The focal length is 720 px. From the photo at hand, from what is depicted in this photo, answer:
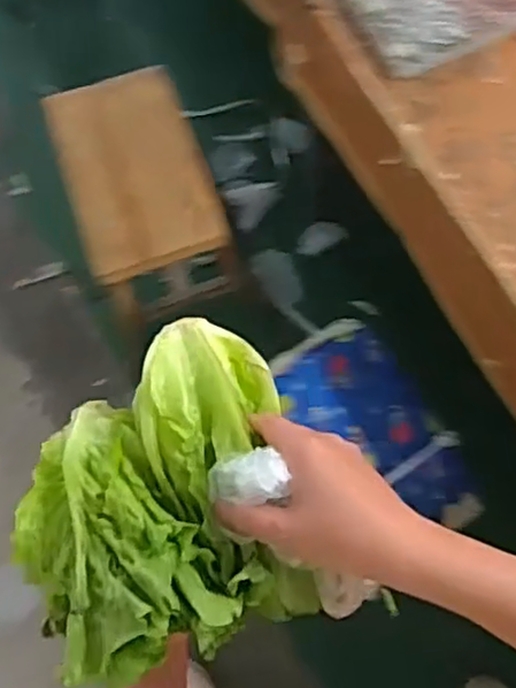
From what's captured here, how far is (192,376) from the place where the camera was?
1.519 ft

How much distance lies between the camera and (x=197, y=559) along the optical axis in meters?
0.438

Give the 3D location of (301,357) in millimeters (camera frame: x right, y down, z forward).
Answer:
(65, 16, 1023)

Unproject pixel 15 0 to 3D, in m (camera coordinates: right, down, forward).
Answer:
(-0.598, -0.860, 1.789)

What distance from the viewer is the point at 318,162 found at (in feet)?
5.189

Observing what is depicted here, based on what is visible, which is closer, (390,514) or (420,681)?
(390,514)

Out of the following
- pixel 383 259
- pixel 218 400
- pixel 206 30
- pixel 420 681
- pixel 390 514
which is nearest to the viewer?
pixel 390 514

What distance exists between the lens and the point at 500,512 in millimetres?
1488

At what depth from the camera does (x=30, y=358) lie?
157.9 centimetres

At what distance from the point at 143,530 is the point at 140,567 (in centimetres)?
2.0

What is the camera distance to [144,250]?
108.7 centimetres

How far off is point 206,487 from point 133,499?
0.043m

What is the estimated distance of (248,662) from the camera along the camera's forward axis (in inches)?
55.31

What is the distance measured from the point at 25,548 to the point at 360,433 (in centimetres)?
60.0

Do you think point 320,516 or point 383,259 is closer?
point 320,516

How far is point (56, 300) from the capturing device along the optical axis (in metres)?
1.585

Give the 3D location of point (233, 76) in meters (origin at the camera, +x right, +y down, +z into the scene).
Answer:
(-0.055, -0.666, 1.752)

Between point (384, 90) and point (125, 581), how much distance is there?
689mm

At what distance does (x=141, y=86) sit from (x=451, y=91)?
0.476 metres

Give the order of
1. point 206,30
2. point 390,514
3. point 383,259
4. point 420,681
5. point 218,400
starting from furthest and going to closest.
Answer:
1. point 206,30
2. point 383,259
3. point 420,681
4. point 218,400
5. point 390,514

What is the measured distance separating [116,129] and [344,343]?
0.465m

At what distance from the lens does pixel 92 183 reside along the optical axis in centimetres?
108.3
